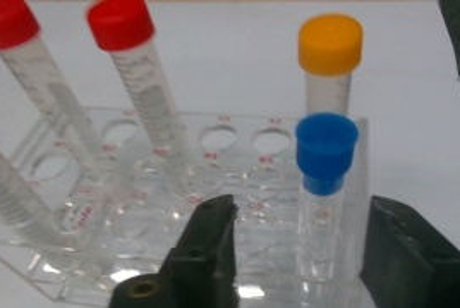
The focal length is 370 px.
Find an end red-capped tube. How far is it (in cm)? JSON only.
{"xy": [115, 19], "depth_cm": 12.1}
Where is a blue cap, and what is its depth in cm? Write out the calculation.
Position in the image: (326, 133)
Edge pixels: (326, 114), (326, 195)
Size in the image = 195 - 114 = 81 px
Physical size: about 2.3 cm
Distance from the camera = focal length * physical size / size in the image = 370 * 2.3 / 81 = 10.5 cm
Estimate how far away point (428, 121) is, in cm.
26.2
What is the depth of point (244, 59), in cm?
32.2
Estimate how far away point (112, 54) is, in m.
0.130
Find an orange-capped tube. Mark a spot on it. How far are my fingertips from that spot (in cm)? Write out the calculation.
Where the fingertips would meet: pixel (293, 234), depth: about 11.2 cm
Orange-capped tube: pixel (332, 33), depth: about 11.7 cm
Ahead = object depth - fingertip depth = 11.7 - 11.2 = 0.5 cm
Right of the fingertips: about 1.3 cm
Down from the fingertips: about -6.3 cm
Total distance = sqrt(ahead^2 + right^2 + down^2) = sqrt(0.5^2 + 1.3^2 + (-6.3)^2) = 6.5 cm
